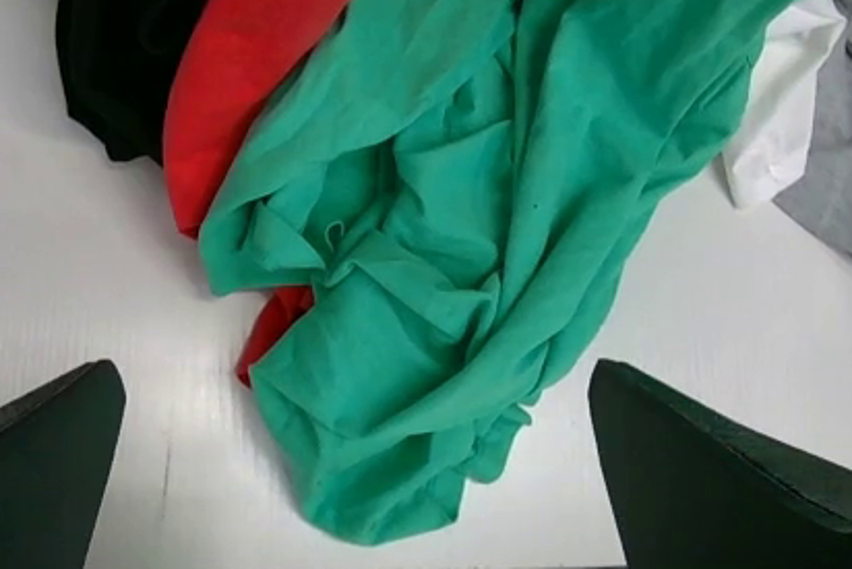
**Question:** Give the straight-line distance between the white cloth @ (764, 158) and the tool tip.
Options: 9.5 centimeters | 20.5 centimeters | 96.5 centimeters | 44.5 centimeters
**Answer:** 44.5 centimeters

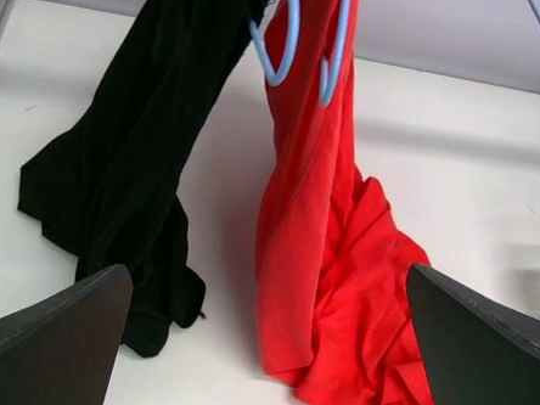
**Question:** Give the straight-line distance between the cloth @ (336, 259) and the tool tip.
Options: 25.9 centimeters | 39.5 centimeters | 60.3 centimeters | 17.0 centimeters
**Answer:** 39.5 centimeters

